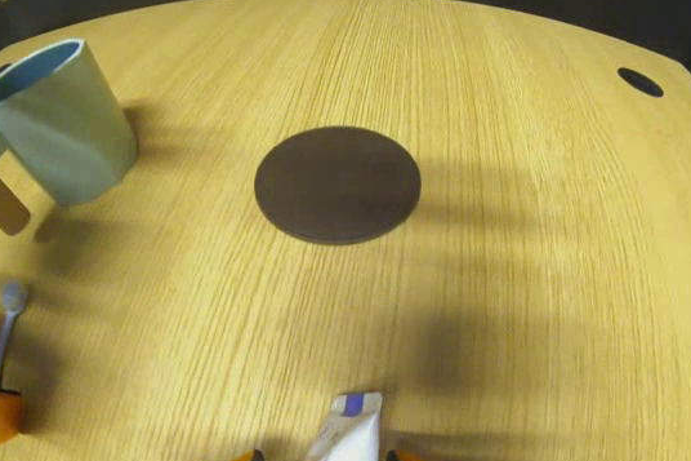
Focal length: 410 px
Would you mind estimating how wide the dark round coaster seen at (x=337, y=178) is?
8.7 centimetres

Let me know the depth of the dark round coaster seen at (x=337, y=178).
21.1 centimetres

